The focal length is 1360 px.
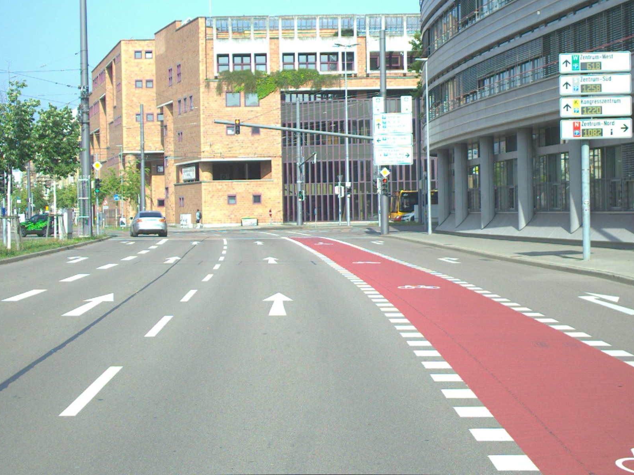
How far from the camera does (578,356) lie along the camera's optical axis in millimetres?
13518

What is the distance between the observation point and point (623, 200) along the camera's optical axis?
148ft

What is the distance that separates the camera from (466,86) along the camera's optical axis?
6269 cm

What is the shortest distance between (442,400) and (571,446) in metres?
2.09

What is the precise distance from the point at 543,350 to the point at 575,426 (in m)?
4.76

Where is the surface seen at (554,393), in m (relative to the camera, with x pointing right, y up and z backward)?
(1.92, -1.26, -10.99)

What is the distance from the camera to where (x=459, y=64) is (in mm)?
63310

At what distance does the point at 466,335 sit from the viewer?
15.6 m

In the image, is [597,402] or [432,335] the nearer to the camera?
[597,402]

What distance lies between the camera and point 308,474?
25.3 feet

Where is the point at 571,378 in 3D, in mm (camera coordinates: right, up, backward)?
(2238, -1235, -11960)

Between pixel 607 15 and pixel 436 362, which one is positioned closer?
pixel 436 362

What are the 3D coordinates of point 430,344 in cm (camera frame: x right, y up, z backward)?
(123, -116, -1473)

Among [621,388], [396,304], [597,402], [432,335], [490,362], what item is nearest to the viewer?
[597,402]

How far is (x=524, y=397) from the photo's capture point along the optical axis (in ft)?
35.6

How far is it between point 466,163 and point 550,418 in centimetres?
5485

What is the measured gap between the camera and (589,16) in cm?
4389

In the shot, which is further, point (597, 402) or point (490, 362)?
point (490, 362)

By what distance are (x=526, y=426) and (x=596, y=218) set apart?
3772 cm

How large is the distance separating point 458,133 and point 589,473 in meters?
56.3

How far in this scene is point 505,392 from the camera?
11.1 metres

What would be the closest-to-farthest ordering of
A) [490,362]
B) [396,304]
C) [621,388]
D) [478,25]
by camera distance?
[621,388] → [490,362] → [396,304] → [478,25]

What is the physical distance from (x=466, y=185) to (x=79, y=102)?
61.5 feet
